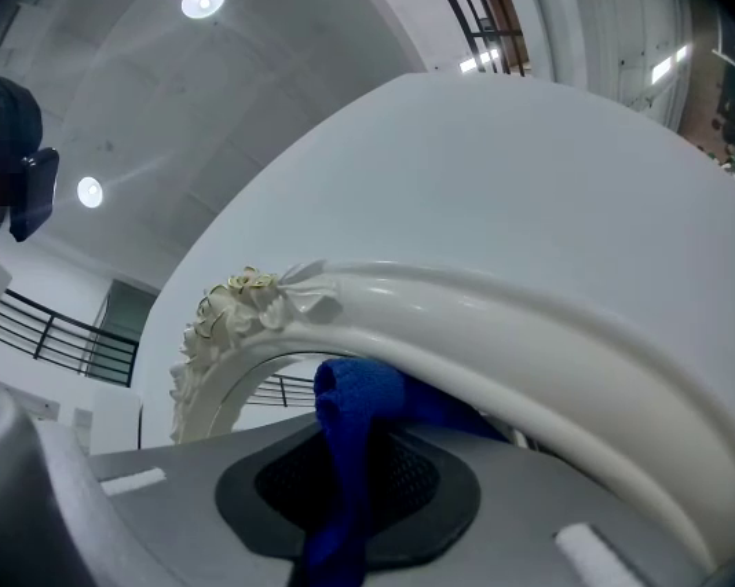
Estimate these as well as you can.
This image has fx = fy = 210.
- Which is the closer of the two, pixel x=231, y=428 or the cloth seen at x=351, y=424?
- Going with the cloth seen at x=351, y=424.
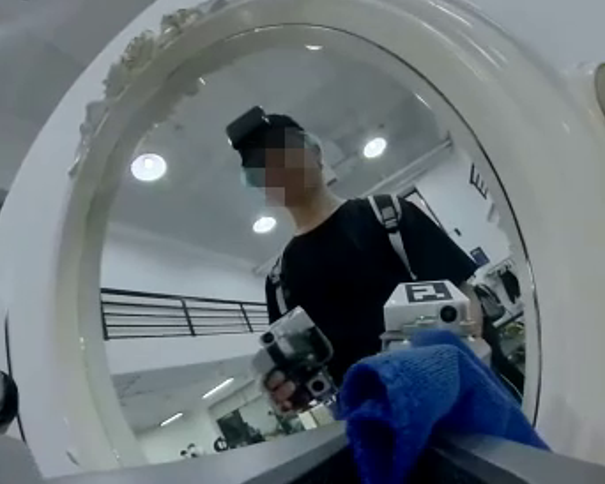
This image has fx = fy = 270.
- Which is the closer of the two, pixel x=298, y=385 or pixel x=294, y=461?
- Going with pixel x=294, y=461.
